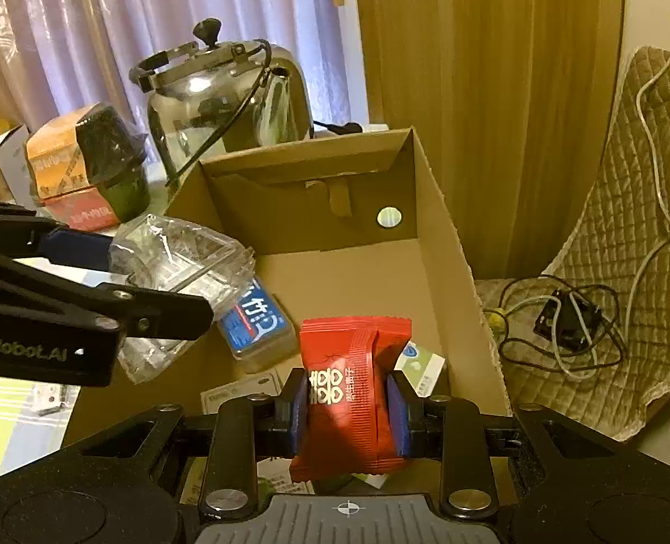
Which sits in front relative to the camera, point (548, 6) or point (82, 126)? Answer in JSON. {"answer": "point (82, 126)"}
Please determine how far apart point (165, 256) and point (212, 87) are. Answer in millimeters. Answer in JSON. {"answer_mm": 335}
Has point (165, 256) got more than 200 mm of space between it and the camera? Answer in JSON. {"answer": false}
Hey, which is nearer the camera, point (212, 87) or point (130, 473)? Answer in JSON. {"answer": "point (130, 473)"}
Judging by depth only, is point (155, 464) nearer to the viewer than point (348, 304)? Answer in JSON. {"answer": true}
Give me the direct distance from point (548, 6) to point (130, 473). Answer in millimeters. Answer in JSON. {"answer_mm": 784}
